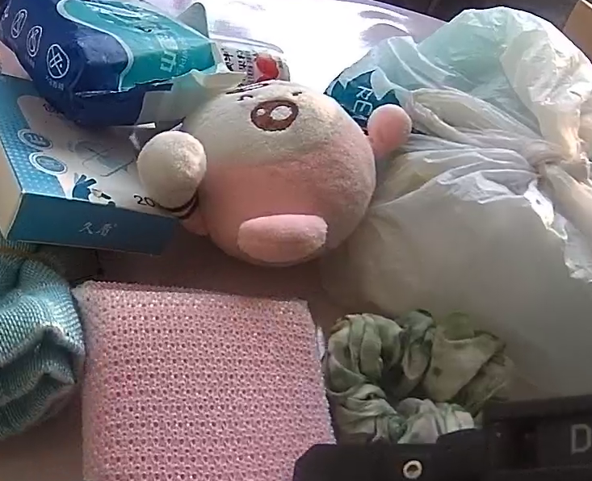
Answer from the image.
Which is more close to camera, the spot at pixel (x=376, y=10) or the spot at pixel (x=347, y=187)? Pretty sure it's the spot at pixel (x=347, y=187).
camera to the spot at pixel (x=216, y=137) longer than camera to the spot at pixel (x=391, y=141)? no
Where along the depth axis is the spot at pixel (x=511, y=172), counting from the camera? I'd estimate 24.6 cm.
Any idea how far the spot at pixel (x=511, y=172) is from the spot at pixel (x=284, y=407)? Roughly 14.2 cm in a straight line.
